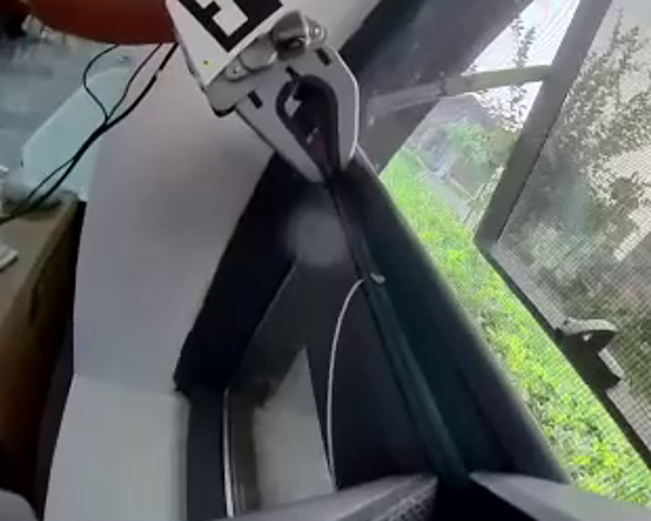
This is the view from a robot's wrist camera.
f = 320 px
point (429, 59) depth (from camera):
0.435 m
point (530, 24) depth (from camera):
0.405 m
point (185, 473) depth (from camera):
0.636 m
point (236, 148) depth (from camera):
0.508 m
